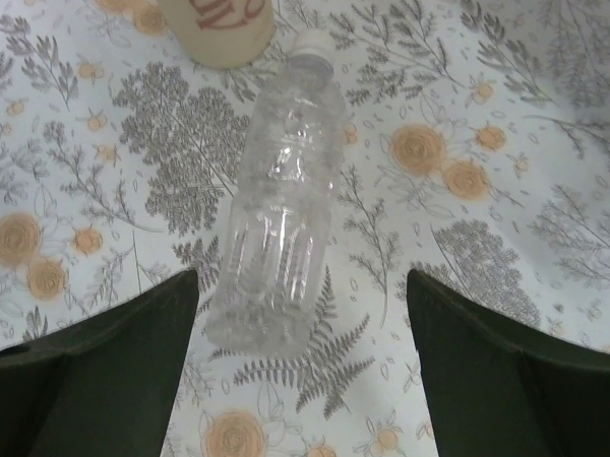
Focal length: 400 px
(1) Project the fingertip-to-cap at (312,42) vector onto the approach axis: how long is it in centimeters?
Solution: 18.2 cm
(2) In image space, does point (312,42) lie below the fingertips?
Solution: No
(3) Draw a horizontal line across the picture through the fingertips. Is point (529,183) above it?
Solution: Yes
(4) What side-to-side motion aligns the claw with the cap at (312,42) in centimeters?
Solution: Right 0.5 cm
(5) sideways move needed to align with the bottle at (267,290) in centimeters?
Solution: Left 2.3 cm
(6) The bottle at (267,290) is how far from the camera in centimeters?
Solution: 26.2 cm
